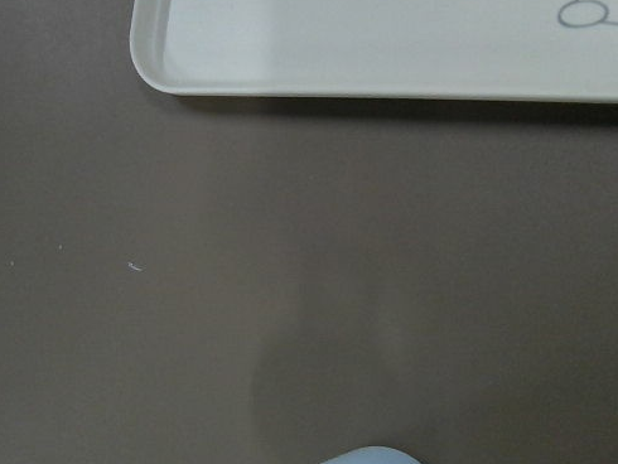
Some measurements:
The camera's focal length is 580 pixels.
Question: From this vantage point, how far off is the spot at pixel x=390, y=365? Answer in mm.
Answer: The depth of the spot at pixel x=390, y=365 is 268 mm.

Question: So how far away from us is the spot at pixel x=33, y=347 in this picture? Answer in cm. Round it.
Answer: Seen from the camera, the spot at pixel x=33, y=347 lies at a depth of 34 cm.

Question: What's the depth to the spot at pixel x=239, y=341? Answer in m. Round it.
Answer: Looking through the camera, the spot at pixel x=239, y=341 is about 0.30 m away.

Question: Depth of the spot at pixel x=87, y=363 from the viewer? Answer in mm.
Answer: Looking through the camera, the spot at pixel x=87, y=363 is about 326 mm away.

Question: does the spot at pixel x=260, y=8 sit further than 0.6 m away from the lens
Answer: Nope.

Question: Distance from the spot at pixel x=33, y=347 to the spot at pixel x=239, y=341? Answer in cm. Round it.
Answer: The 3D distance between the spot at pixel x=239, y=341 and the spot at pixel x=33, y=347 comes to 14 cm.

